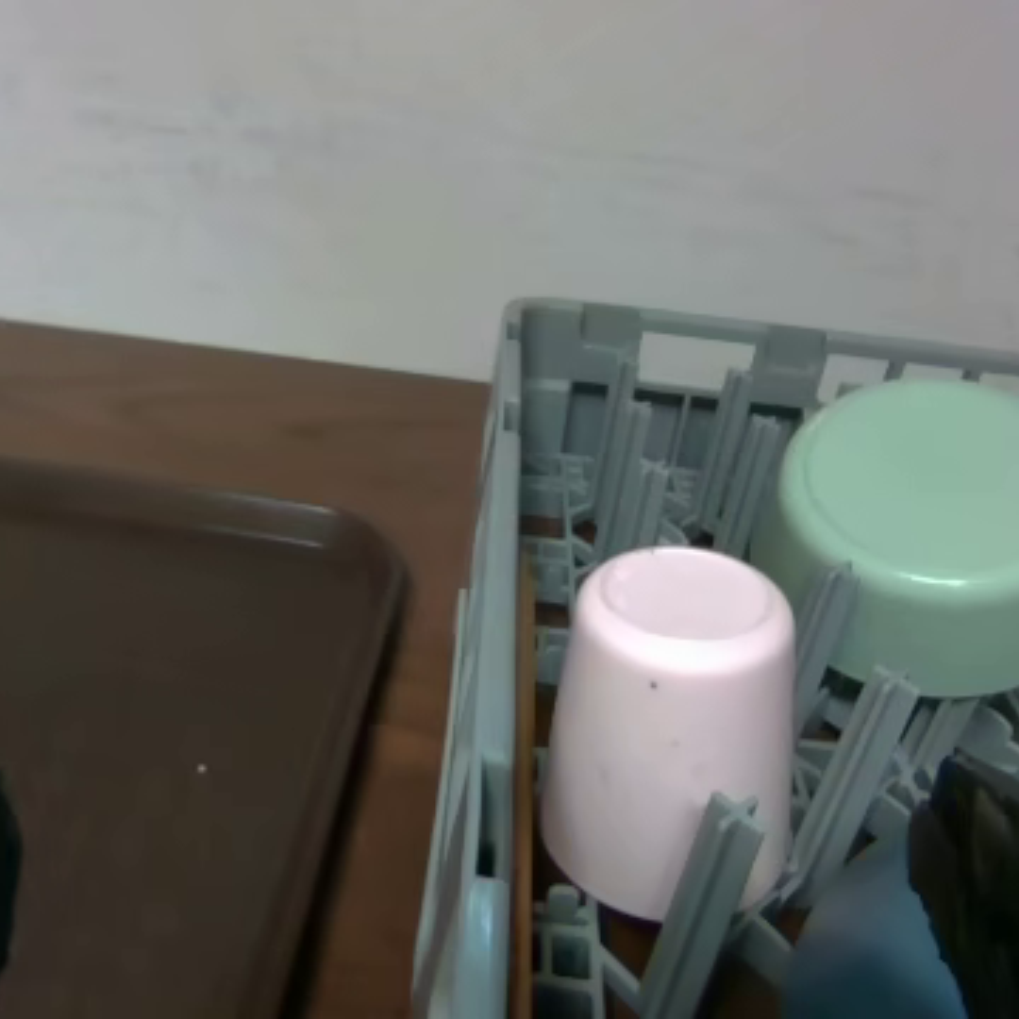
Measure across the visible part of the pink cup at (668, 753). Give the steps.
True size ≈ 10.0 cm
Edges: (659, 919), (681, 549)
Apparent size = √((681 - 659)² + (919 - 549)²) = 371 px
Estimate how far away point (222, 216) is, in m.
0.589
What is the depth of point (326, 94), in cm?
54.6
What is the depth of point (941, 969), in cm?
16.7
